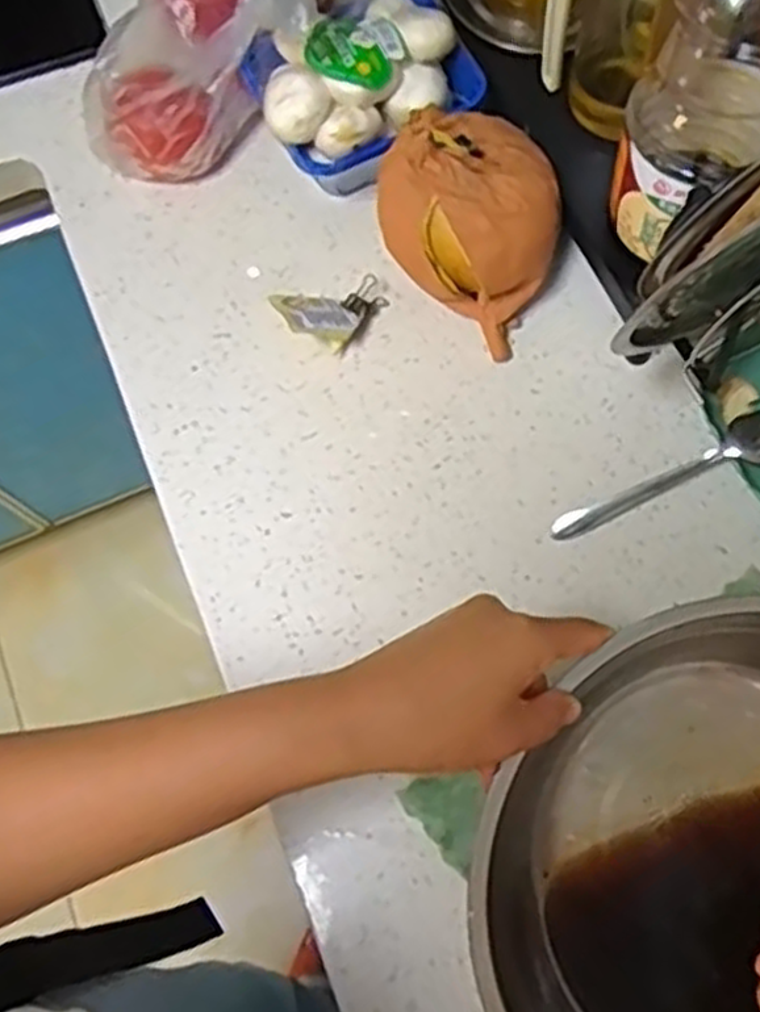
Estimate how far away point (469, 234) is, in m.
0.561
